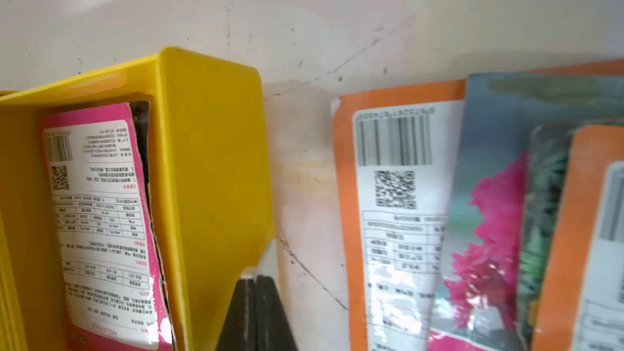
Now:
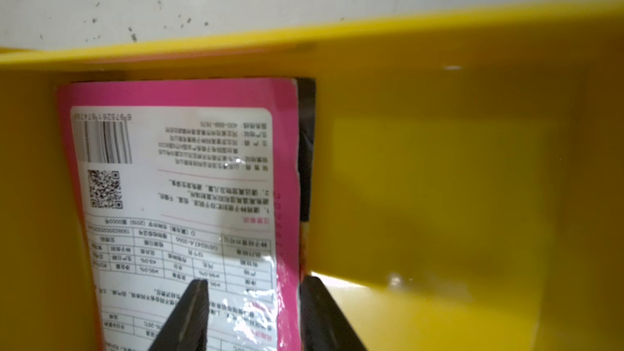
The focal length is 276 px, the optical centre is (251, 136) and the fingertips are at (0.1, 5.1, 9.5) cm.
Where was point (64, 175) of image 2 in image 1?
[42, 172]
